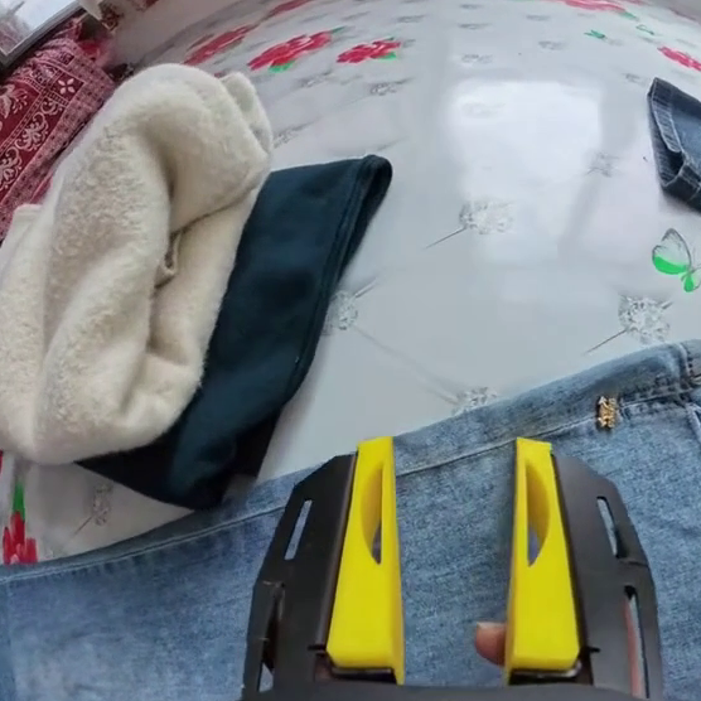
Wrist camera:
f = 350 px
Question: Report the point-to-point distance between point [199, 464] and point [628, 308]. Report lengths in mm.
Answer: 230 mm

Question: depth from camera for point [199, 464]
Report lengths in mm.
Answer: 148 mm

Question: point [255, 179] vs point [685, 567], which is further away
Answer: point [255, 179]

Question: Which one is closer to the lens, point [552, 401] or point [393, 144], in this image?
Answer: point [552, 401]

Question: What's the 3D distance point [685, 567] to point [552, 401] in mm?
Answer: 106 mm

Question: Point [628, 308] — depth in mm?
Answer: 154 mm

